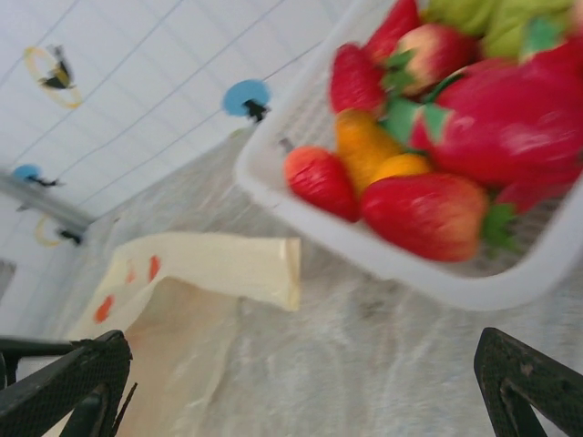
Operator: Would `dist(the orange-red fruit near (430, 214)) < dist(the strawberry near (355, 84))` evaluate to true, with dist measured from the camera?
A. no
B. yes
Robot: B
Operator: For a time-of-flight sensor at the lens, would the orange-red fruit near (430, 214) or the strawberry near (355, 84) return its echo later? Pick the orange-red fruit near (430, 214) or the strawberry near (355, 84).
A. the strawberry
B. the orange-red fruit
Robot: A
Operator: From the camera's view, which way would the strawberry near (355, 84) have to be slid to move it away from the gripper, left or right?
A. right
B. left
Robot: A
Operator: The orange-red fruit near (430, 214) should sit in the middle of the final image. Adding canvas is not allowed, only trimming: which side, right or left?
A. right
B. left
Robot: B
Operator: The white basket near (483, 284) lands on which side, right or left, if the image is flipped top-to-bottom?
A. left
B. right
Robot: B
